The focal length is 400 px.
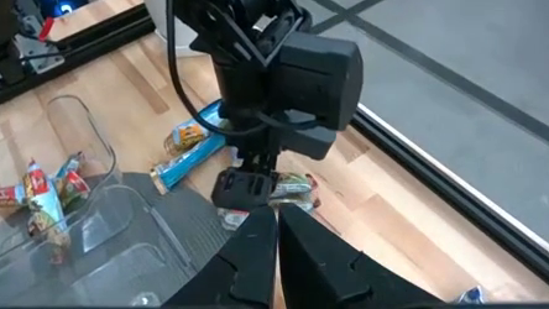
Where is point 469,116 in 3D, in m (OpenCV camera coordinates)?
(0.793, -0.155, 1.710)

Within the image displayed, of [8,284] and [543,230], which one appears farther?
[543,230]

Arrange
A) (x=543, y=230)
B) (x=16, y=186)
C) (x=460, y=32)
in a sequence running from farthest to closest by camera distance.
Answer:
(x=460, y=32), (x=543, y=230), (x=16, y=186)

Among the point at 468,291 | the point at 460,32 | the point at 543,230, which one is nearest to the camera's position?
the point at 468,291

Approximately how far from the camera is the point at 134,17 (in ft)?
2.456

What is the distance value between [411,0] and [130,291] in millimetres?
2247

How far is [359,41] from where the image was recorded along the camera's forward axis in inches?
80.43

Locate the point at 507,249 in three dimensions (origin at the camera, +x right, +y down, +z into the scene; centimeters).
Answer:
(25.4, 10.4, 45.8)

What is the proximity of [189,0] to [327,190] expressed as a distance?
0.296 meters

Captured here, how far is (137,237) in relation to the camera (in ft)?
1.580

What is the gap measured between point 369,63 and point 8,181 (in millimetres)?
1680

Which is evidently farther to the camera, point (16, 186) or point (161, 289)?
point (16, 186)

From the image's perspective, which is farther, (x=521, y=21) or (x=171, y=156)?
(x=521, y=21)

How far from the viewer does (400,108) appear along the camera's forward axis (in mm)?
1748

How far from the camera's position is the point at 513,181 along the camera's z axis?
1509 millimetres

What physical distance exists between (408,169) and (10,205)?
0.520 meters

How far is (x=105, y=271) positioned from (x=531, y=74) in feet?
6.521

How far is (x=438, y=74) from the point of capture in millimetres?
1876

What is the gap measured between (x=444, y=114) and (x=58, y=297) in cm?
162.9

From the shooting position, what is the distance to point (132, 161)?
0.555 metres

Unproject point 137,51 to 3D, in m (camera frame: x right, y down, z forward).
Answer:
(-0.247, -0.186, 0.710)

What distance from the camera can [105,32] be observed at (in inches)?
28.69

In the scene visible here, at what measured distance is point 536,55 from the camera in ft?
6.346
